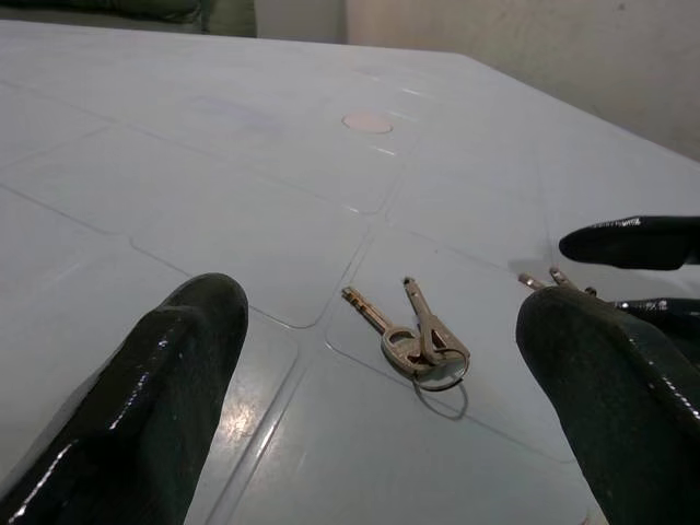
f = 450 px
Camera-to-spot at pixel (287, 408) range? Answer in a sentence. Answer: The spot at pixel (287, 408) has a depth from the camera of 15.3 cm.
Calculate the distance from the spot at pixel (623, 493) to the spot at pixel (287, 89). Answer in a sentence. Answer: distance from the spot at pixel (623, 493) to the spot at pixel (287, 89) is roughly 49.0 cm
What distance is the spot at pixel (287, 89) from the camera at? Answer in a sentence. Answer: The spot at pixel (287, 89) lies at roughly 48.9 cm from the camera.
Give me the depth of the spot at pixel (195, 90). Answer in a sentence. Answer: From the viewpoint of this photo, the spot at pixel (195, 90) is 44.7 cm away.
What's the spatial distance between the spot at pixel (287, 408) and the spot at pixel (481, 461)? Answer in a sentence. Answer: The 3D distance between the spot at pixel (287, 408) and the spot at pixel (481, 461) comes to 6.7 cm.
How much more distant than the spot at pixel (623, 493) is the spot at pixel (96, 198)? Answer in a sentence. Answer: From the viewpoint, the spot at pixel (96, 198) is farther than the spot at pixel (623, 493) by approximately 18.0 cm.
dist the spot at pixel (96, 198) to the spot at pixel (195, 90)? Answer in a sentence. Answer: From the spot at pixel (96, 198) to the spot at pixel (195, 90) it is 24.0 cm.
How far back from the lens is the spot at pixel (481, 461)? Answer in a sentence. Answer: Seen from the camera, the spot at pixel (481, 461) lies at a depth of 14.5 cm.
